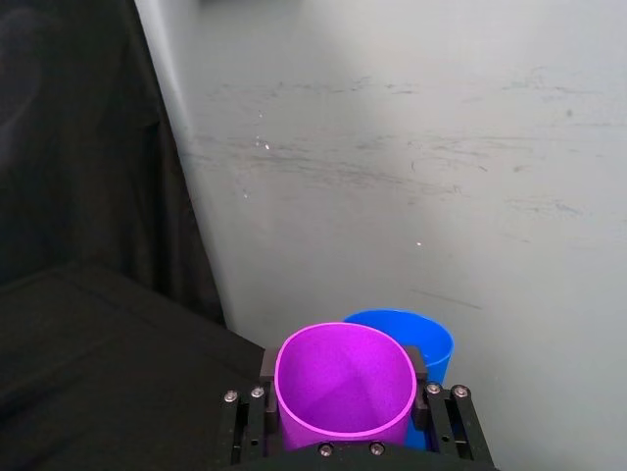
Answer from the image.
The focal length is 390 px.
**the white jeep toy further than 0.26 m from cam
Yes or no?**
I don't see any white jeep toy in this image.

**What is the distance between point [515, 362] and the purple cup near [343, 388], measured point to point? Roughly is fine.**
Around 0.55 m.

